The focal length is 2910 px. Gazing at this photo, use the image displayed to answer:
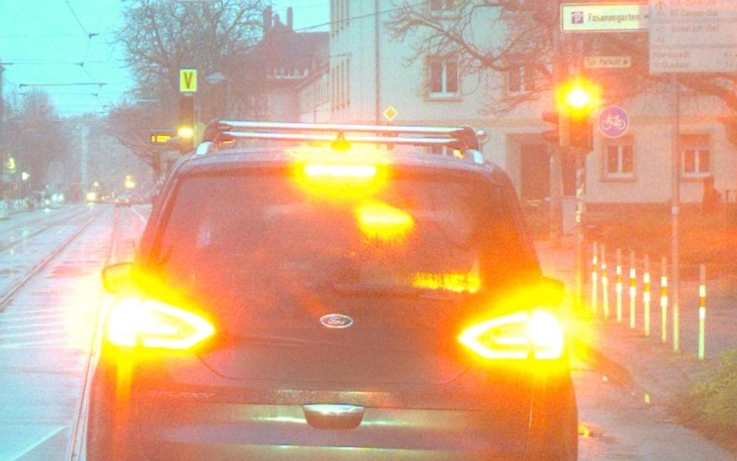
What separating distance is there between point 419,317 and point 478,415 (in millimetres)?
405

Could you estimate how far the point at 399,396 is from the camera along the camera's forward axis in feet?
33.8

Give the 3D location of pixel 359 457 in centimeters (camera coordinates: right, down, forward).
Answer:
(-3, 79, 1023)

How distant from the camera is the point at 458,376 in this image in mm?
10410

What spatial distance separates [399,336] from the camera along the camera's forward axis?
1034 cm

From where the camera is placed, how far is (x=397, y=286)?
408 inches

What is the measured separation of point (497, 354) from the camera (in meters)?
10.4

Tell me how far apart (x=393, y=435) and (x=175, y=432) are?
0.79 metres

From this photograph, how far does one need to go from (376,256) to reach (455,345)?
0.42m

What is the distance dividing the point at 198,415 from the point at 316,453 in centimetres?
44

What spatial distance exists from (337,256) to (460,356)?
1.86 ft

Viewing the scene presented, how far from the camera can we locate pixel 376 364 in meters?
10.3

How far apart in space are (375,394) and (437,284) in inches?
17.5

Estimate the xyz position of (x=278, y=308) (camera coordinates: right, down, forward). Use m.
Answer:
(-0.32, 0.28, 10.38)

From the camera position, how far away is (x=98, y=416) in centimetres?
1034

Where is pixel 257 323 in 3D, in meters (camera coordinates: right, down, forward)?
(-0.40, 0.33, 10.40)

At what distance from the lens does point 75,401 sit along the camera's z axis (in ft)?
33.8

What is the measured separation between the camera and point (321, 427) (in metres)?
10.3
